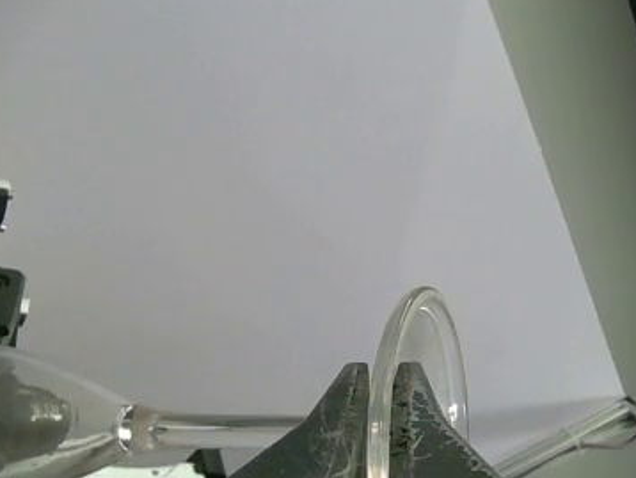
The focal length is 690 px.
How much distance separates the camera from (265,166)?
2.812 feet

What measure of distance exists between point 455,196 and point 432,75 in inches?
6.07

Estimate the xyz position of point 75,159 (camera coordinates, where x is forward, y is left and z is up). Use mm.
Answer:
(844, 275, 91)

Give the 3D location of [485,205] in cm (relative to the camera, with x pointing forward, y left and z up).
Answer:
(88.1, -21.8, 4.4)

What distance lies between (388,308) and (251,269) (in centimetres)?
17.9

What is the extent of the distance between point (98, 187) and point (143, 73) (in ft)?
0.46

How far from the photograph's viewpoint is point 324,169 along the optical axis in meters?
0.86

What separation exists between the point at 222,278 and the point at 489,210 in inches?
13.67

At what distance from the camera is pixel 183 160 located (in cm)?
85.1

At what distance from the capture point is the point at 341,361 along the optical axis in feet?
2.94

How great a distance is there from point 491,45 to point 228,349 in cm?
50.4

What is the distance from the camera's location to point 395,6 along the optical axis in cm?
84.2

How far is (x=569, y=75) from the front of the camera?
223.3 centimetres

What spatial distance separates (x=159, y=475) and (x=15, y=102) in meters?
0.49

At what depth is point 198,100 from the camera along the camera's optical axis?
0.84 meters

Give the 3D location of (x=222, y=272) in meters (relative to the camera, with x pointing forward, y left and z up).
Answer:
(0.870, 0.113, -0.042)

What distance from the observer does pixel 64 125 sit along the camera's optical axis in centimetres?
83.9

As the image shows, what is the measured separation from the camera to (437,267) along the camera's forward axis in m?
0.89
